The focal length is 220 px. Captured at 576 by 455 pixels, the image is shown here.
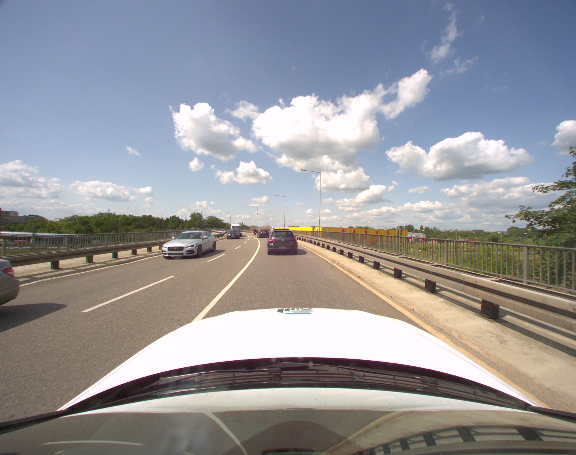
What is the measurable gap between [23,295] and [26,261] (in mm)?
623

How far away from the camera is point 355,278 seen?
631cm

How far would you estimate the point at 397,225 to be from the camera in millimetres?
24323

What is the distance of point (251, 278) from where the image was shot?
656cm

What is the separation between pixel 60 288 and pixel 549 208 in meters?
16.9

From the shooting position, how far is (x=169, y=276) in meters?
6.90

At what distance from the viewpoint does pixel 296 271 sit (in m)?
7.66

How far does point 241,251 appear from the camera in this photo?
45.4 feet

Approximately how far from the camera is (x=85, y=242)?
38.5ft

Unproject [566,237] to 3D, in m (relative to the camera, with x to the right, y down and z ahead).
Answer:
(10.16, 0.41, 7.98)

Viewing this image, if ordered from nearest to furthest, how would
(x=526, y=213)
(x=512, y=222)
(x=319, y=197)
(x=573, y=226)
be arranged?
(x=573, y=226) → (x=526, y=213) → (x=512, y=222) → (x=319, y=197)

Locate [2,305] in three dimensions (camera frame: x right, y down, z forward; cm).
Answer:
(-509, 138, 378)

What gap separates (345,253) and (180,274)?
7.81m

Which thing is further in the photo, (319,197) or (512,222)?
(319,197)

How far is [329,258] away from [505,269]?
6.05 metres

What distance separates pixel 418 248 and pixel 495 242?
332cm

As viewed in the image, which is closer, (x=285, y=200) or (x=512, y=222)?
(x=512, y=222)

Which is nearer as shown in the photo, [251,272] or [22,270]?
[22,270]

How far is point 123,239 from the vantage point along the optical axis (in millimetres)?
14623

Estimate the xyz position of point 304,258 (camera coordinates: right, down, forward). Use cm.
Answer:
(62, 156, 1060)

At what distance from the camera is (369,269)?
7.16 metres

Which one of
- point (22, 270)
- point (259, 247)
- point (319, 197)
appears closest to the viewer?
point (22, 270)

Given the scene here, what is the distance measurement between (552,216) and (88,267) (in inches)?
709
